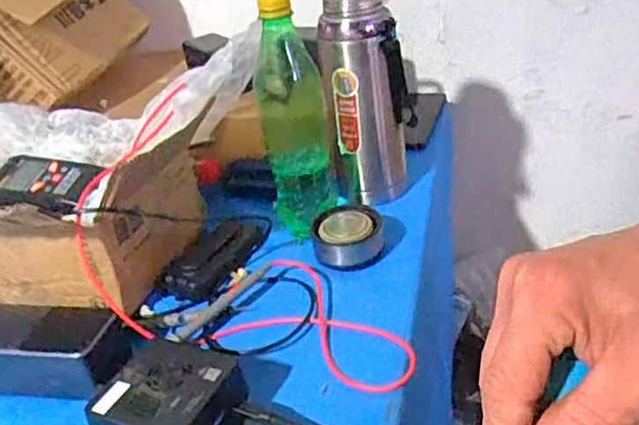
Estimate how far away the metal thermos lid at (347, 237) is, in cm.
61.5
